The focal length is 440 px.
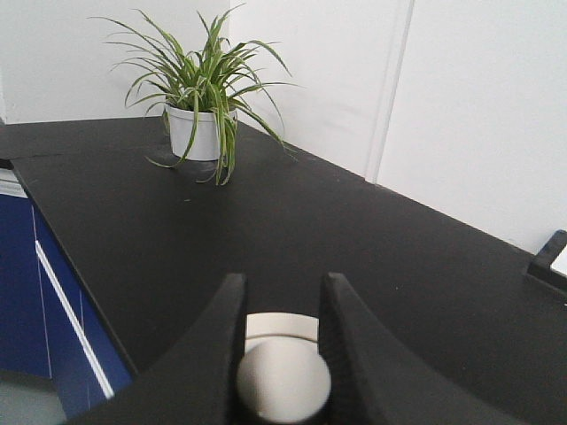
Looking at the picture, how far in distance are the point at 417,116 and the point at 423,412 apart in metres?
1.008

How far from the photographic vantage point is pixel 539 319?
66.0cm

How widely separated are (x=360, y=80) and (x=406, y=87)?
0.141m

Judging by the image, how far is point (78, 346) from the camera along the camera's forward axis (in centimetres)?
85.5

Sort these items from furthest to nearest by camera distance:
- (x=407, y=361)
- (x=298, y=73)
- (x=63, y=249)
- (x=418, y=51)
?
(x=298, y=73)
(x=418, y=51)
(x=63, y=249)
(x=407, y=361)

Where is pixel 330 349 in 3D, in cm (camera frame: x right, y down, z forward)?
(1.1, 3.4, 9.9)

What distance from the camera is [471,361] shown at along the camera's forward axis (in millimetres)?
558

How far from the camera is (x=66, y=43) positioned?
1.199 metres

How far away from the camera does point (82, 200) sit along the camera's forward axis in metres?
0.854

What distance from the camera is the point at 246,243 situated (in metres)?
0.767

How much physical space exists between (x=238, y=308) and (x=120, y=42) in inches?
51.61

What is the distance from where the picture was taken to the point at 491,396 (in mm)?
509

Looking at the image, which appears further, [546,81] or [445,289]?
[546,81]

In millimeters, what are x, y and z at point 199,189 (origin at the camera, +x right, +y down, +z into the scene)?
(-179, -18, 955)

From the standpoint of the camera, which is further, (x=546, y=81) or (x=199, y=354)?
(x=546, y=81)

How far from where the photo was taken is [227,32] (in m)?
1.497

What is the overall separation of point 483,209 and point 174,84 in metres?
0.769

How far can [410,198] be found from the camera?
1.056 meters

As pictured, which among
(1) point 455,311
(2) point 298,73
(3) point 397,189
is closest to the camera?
(1) point 455,311

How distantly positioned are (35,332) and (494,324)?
3.567 feet

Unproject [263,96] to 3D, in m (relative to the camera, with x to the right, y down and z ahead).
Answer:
(-0.060, -0.329, 1.424)

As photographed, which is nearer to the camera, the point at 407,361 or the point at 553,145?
the point at 407,361

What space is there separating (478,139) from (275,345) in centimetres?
91.8
